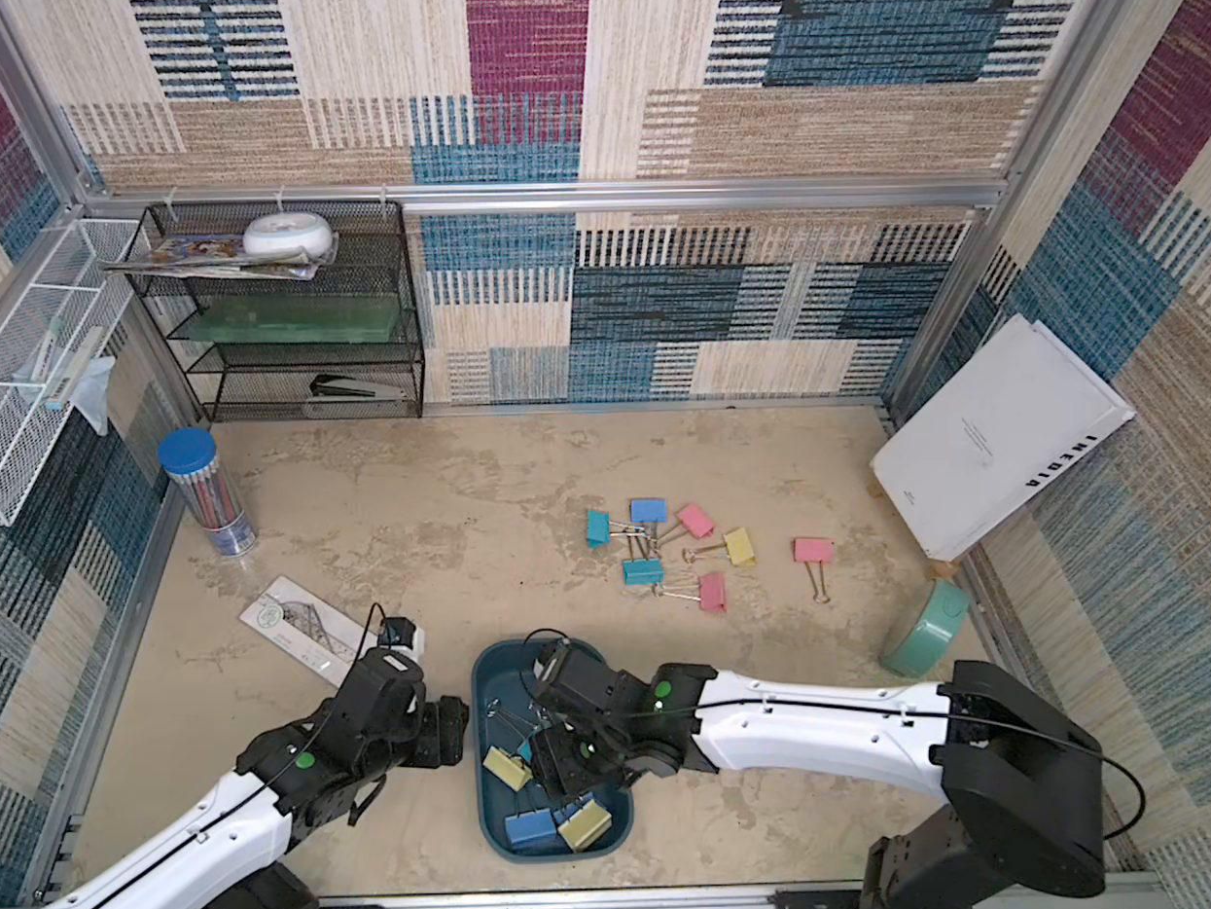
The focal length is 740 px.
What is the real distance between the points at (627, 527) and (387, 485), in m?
0.374
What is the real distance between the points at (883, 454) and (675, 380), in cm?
34.7
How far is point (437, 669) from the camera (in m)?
0.943
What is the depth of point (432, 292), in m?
1.095
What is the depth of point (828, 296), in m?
1.114
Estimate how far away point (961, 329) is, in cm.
109.9
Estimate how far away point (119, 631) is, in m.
1.036
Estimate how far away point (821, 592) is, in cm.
100.6
